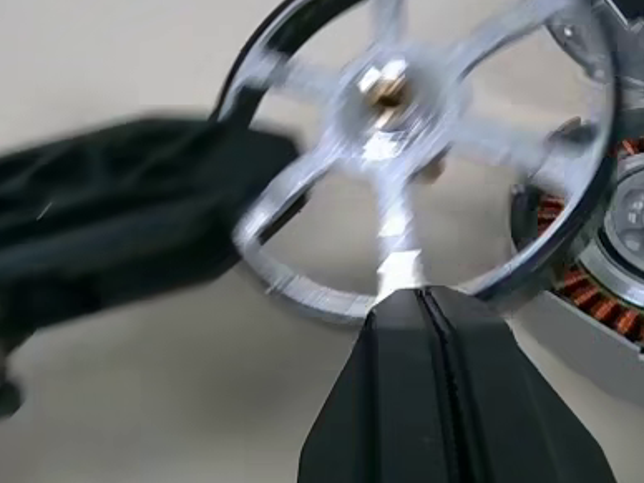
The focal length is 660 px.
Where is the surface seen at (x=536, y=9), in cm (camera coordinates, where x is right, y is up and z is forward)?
(4.6, 4.9, 13.8)

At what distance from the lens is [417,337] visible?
0.075m

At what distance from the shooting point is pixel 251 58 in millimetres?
140

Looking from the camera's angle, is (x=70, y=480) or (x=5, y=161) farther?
(x=70, y=480)

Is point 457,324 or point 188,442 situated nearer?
point 457,324

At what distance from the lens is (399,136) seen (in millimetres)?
125

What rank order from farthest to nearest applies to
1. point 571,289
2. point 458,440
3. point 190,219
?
point 571,289
point 190,219
point 458,440

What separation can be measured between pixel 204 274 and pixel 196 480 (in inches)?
2.95

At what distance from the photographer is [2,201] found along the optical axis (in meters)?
0.117

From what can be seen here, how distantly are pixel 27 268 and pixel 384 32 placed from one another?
81 millimetres

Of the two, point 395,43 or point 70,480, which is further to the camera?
point 70,480

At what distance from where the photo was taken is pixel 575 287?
159mm

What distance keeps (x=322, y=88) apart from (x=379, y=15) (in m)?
0.020

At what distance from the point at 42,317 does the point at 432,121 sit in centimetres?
8.6

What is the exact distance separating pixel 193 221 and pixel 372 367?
0.186 feet

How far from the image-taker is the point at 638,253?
0.526 ft

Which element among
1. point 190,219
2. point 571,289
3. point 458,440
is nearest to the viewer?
point 458,440

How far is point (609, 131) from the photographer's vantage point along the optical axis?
124 millimetres

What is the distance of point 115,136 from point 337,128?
0.041 meters

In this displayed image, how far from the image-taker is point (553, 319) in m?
0.158

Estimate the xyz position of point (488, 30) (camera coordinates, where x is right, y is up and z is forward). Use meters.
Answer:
(0.035, 0.044, 0.135)

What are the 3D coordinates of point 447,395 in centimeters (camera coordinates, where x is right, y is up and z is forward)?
(1.3, -1.6, 6.9)

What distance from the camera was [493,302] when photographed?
130 millimetres
